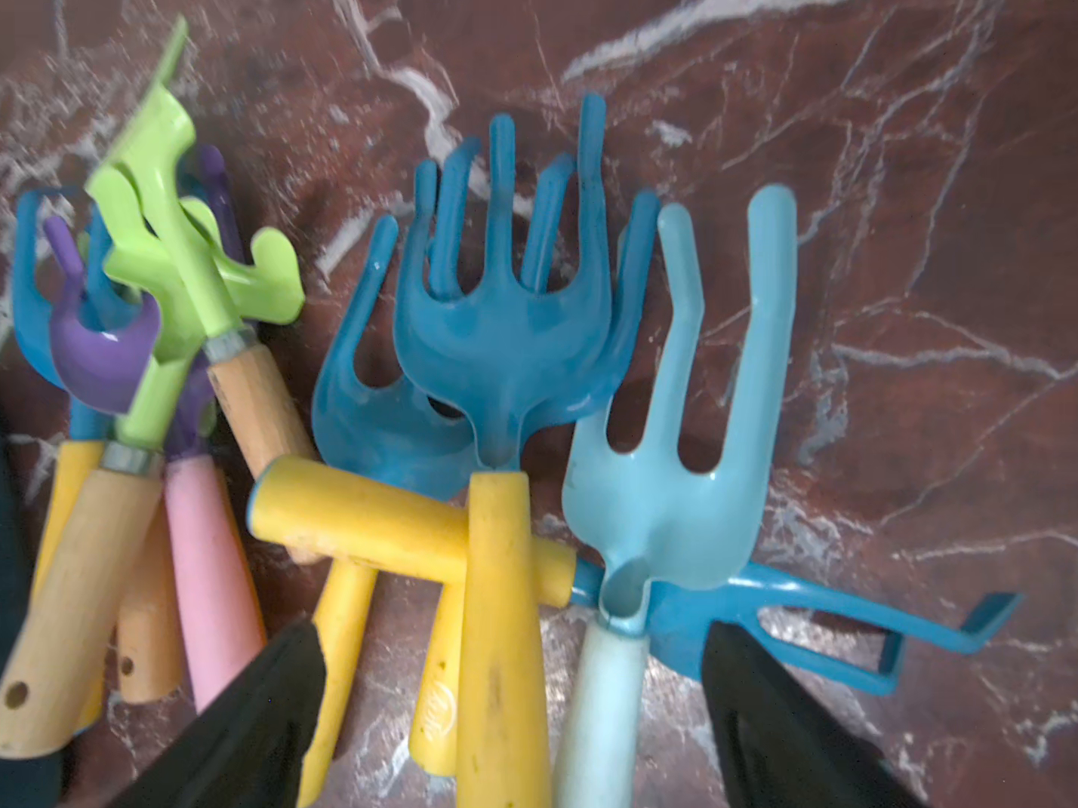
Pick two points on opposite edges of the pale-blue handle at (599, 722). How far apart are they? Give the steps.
Real size ≈ 1.9 cm
Endpoints: (567, 719), (638, 726)
Apparent size = sqrt((638 - 567)^2 + (726 - 719)^2) = 71 px
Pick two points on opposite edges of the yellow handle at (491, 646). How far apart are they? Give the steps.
Real size ≈ 2.0 cm
Endpoints: (462, 648), (541, 645)
Apparent size = sqrt((541 - 462)^2 + (648 - 645)^2) = 79 px
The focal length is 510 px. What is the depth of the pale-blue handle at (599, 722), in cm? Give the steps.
Distance from the camera = focal length * real size / apparent size = 510 * 1.9 / 71 = 13.6 cm
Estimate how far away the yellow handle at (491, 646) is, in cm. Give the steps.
Distance from the camera = focal length * real size / apparent size = 510 * 2.0 / 79 = 12.9 cm
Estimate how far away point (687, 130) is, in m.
0.183
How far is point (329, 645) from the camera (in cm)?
19.3
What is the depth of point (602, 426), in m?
0.170
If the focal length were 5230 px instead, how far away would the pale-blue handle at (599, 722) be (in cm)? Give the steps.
Distance from the camera = focal length * real size / apparent size = 5230 * 1.9 / 71 = 140.0 cm
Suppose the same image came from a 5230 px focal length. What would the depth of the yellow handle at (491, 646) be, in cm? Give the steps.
Distance from the camera = focal length * real size / apparent size = 5230 * 2.0 / 79 = 132.4 cm
